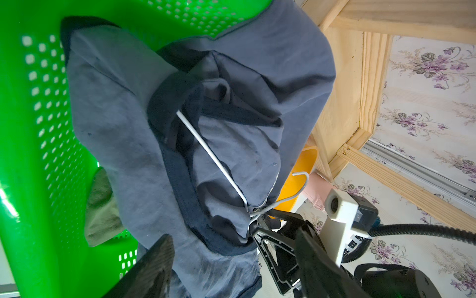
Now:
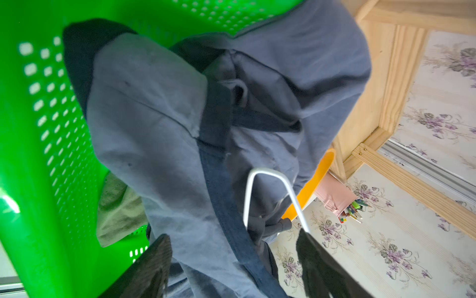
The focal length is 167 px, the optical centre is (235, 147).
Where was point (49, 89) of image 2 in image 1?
[44, 80]
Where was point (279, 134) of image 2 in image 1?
[261, 128]
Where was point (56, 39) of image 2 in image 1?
[52, 36]
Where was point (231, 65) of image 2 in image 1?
[215, 66]
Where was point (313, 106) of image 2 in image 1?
[290, 101]
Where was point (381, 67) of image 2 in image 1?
[355, 71]
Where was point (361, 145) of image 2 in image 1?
[344, 145]
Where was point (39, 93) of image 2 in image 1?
[36, 80]
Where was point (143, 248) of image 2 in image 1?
[133, 252]
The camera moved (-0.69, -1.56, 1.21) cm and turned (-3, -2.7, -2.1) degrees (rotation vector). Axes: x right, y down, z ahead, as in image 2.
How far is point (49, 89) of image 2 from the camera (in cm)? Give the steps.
Match in image 1: (44, 80)
Lens distortion: small
With the camera's turn undone = (44, 80) rotated by (3, 2.7, 2.1) degrees = (60, 67)
Shift in y = 67 - 89 = -22 px
Pixels from centre = 67 - 147 = -80 px
Depth = (focal length · move down - pixels from centre · move ahead) / shift = (167 · (-1.56) - (-80) · 1.21) / (-22) = (-260.52 - (-96.8)) / (-22) = -163.72 / (-22) = 7.4 cm
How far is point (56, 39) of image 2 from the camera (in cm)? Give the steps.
Match in image 1: (52, 36)
Lens distortion: small, but non-square pixels can throw off triangulation
Estimated depth ≈ 8.0 cm
